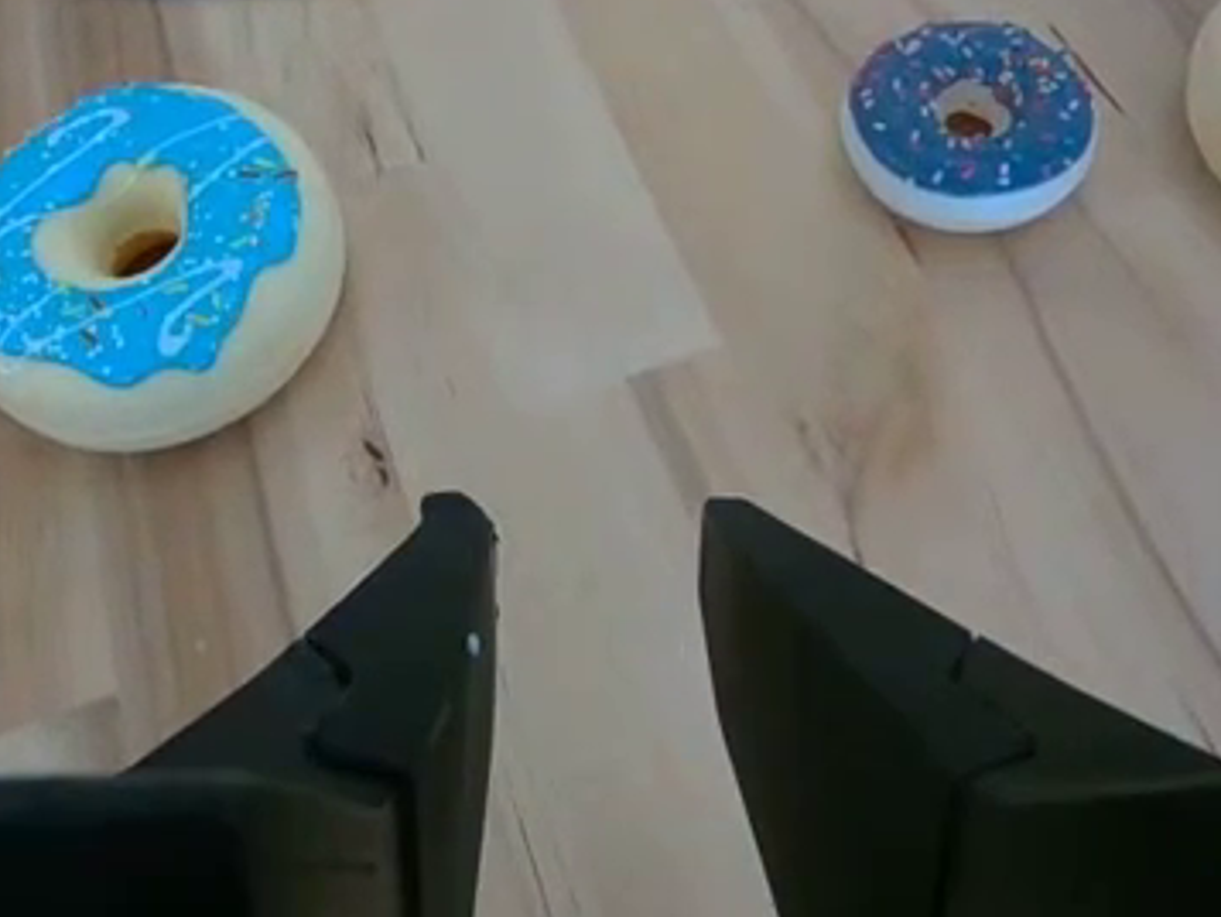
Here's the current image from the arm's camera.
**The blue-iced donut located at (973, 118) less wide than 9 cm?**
Yes.

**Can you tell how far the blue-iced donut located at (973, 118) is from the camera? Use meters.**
Approx. 0.225 m.

